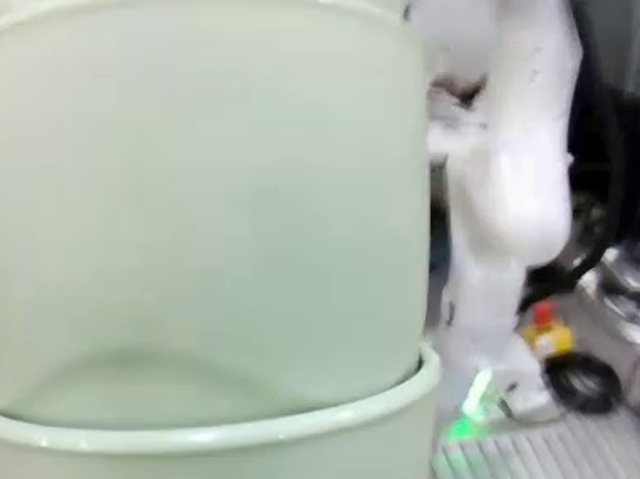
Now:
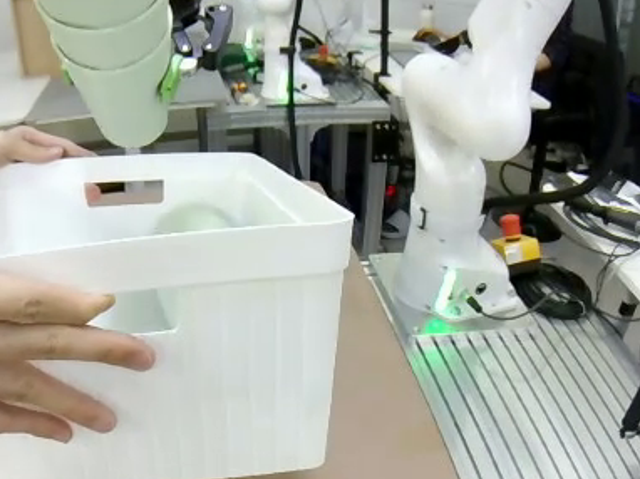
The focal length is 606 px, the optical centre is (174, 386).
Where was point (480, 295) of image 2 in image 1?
[510, 395]
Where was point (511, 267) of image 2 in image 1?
[542, 361]
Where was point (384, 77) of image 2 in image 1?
hidden
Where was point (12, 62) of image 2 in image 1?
hidden
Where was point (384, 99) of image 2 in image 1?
hidden
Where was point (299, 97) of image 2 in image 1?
hidden
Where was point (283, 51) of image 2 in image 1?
hidden
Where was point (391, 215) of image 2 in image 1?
hidden
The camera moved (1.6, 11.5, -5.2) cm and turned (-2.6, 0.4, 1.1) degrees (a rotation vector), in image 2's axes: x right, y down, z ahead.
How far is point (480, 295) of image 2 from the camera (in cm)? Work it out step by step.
In image 1: (510, 395)
Lens distortion: too large to triangulate
Depth ≈ 90.7 cm
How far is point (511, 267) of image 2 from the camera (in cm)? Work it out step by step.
In image 1: (542, 361)
Lens distortion: too large to triangulate
Depth ≈ 97.2 cm
